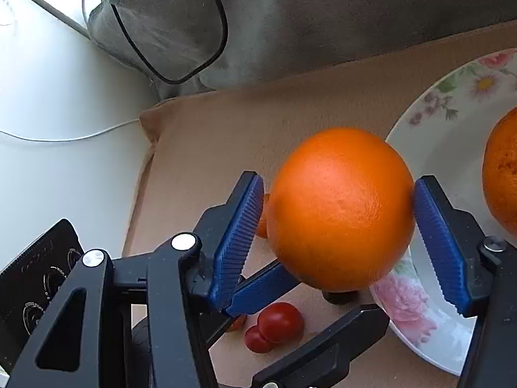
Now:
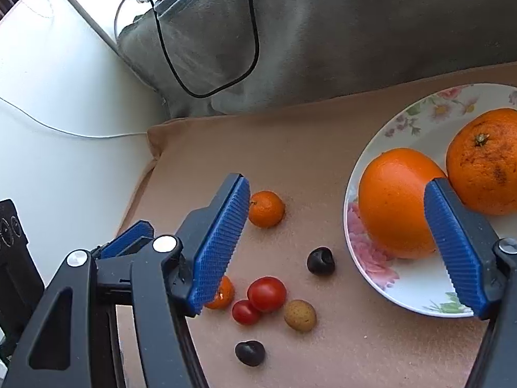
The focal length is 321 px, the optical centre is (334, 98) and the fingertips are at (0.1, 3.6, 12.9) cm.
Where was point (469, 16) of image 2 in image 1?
out of view
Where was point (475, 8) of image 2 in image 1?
out of view
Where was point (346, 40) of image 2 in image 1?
out of view
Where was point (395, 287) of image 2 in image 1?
[432, 339]
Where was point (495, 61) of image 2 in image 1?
out of view
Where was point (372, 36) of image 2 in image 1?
out of view
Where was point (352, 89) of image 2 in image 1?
[357, 55]
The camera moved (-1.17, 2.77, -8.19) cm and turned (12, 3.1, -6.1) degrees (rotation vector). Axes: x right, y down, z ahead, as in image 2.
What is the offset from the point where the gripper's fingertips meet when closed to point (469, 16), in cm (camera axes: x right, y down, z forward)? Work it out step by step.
In image 1: out of view, so can't triangulate
Depth ≈ 23.0 cm
Right of the camera ≈ 10.6 cm
Down from the camera ≈ -6.4 cm
Offset = (right, down, depth) - fingertips = (10.6, -6.4, 23.0) - (0.1, 3.6, 12.9) = (10.5, -10.0, 10.1) cm
Between the fingers? no
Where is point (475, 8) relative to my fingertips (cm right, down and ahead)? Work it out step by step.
In image 1: out of view, so can't triangulate
Depth ≈ 22.3 cm
Right of the camera ≈ 10.9 cm
Down from the camera ≈ -6.9 cm
Offset = (right, down, depth) - fingertips = (10.9, -6.9, 22.3) - (0.1, 3.6, 12.9) = (10.8, -10.5, 9.4) cm
Between the fingers? no
